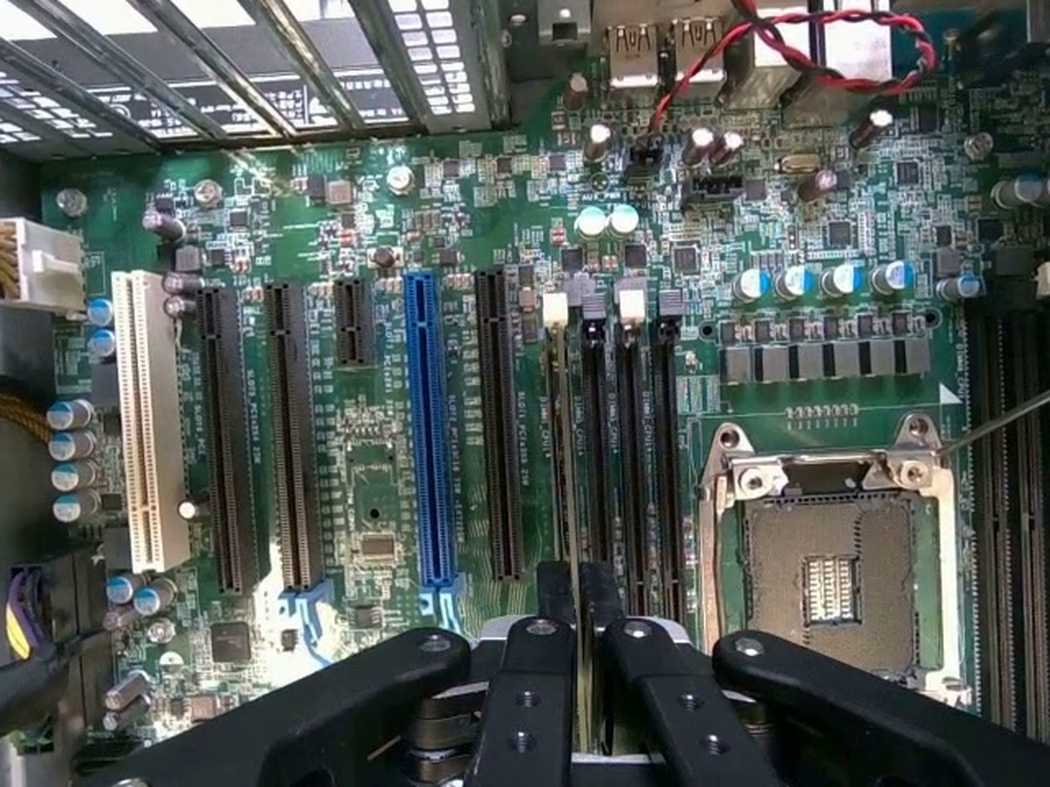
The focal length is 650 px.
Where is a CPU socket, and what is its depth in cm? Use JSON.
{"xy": [839, 566], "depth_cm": 19.3}
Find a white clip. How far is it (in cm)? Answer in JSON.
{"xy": [556, 307], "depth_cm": 17.6}
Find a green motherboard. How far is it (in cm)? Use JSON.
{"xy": [376, 476], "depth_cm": 19.7}
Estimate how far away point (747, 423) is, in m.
0.193
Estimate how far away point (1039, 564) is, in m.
0.191
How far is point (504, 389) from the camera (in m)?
0.187
